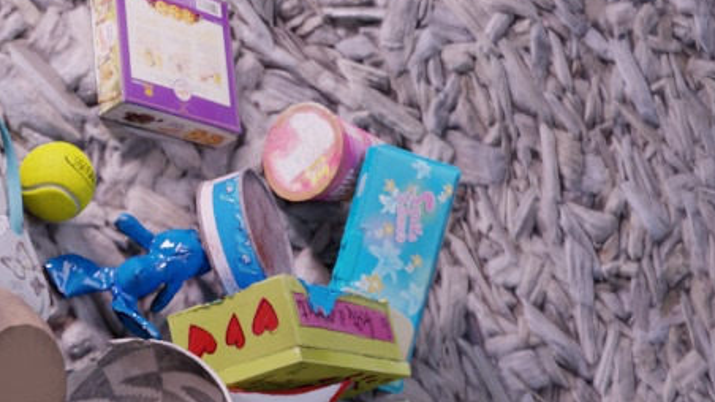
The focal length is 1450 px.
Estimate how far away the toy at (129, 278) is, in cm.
125.7
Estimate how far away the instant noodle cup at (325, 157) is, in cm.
144.6
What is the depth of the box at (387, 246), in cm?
141.8
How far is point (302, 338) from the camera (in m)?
1.215
